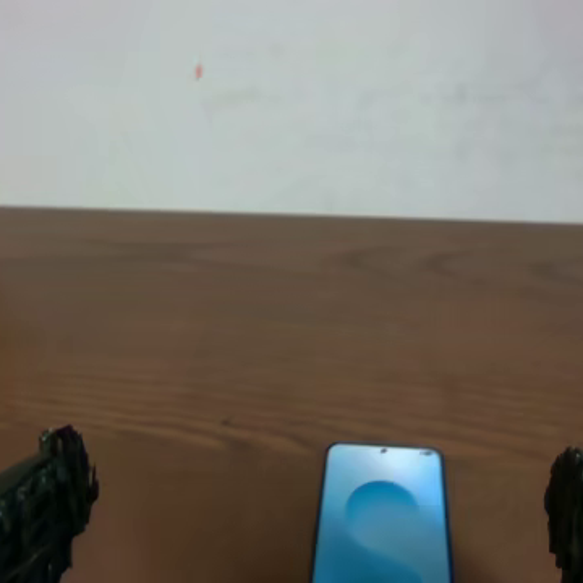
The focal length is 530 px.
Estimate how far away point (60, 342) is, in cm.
45.9
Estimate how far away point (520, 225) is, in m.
0.615
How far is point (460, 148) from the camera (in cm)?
58.2
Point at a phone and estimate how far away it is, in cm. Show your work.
Position in the image: (382, 525)
Endpoints: (319, 513), (447, 513)
Size in the image = 447 - 319 = 128 px
True size ~ 7.5 cm
Distance from the camera = focal length * true size / size in the image = 530 * 7.5 / 128 = 31.1 cm
